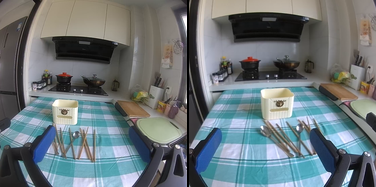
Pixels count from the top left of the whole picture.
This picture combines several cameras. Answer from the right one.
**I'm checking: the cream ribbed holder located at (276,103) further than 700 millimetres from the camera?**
no

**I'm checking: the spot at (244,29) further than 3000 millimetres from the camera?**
no

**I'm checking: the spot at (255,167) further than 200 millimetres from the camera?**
yes

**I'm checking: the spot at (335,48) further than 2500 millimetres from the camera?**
no

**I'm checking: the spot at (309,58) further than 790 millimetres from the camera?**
yes

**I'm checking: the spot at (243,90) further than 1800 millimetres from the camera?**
no

